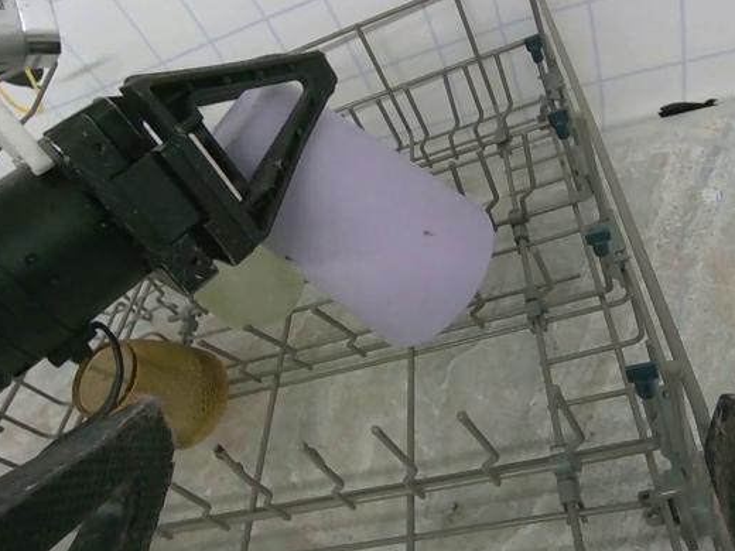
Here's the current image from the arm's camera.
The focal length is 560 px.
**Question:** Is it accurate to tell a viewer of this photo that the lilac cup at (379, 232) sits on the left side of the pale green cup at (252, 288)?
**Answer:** no

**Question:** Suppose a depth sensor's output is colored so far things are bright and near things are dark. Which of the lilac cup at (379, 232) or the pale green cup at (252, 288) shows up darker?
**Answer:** the lilac cup

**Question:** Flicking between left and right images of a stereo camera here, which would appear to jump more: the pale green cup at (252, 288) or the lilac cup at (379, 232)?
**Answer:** the lilac cup

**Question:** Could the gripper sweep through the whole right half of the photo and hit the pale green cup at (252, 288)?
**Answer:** no

